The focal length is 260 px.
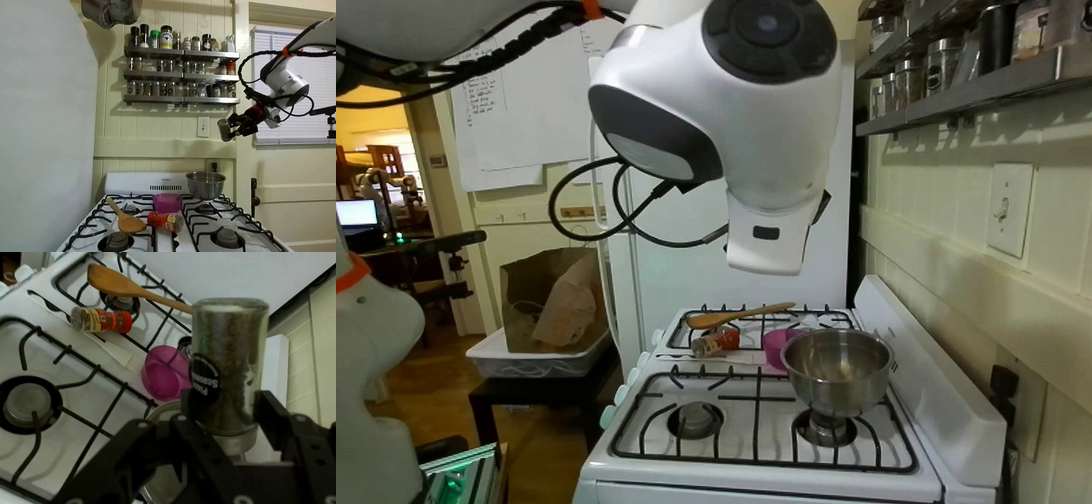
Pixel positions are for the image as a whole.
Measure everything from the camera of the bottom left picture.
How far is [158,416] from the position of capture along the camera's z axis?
377mm

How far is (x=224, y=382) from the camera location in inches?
5.41

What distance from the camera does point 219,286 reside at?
70.7 cm

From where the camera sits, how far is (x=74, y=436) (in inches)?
16.64

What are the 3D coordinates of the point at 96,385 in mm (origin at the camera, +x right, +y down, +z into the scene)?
(-132, 14, 480)

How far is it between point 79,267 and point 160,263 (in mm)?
228

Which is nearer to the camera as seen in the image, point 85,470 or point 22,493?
point 85,470

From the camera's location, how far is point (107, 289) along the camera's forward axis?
1.749 ft

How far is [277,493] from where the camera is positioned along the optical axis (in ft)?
0.267

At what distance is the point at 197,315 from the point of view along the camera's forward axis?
0.137 metres

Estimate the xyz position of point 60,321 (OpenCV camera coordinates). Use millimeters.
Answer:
(-201, -106, 492)

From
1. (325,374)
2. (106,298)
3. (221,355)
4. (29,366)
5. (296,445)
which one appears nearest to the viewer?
(296,445)

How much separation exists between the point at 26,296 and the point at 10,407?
0.698 ft

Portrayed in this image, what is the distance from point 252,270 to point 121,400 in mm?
470

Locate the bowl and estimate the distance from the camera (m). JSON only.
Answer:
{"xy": [161, 407], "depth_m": 0.382}

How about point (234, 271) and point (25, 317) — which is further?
point (234, 271)

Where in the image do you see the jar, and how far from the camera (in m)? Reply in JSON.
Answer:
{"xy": [228, 353], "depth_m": 0.132}

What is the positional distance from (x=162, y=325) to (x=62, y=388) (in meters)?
0.285

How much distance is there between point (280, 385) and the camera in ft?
1.926
